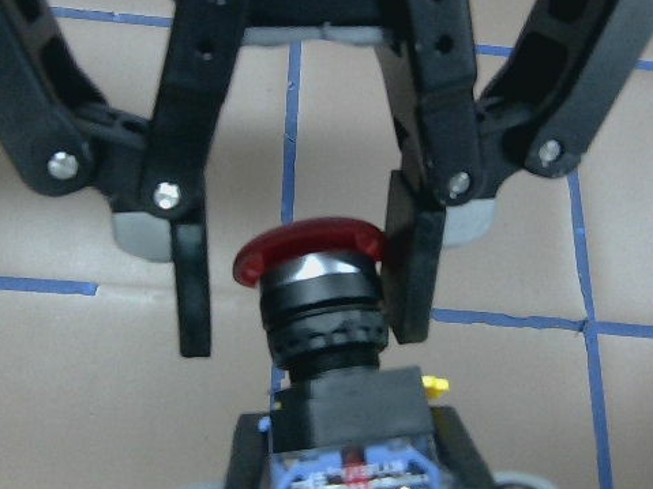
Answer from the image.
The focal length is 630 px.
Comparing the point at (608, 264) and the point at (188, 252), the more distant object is the point at (608, 264).
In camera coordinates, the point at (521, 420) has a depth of nineteen inches.
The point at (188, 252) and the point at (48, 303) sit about fifteen inches from each other.
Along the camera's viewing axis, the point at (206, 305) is five inches out.
